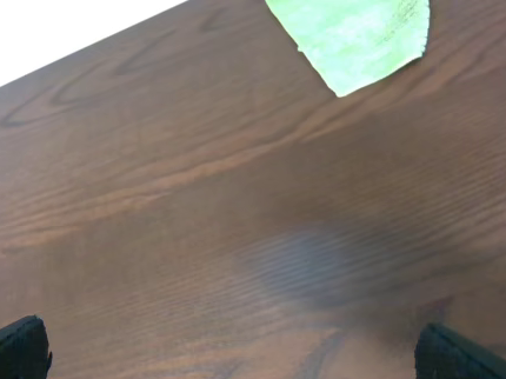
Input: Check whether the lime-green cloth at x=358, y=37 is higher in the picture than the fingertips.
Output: Yes
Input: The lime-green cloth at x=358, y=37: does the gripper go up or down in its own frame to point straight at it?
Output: Up
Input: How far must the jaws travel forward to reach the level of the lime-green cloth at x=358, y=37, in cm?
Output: 38.2 cm
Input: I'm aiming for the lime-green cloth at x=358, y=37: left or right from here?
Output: Right
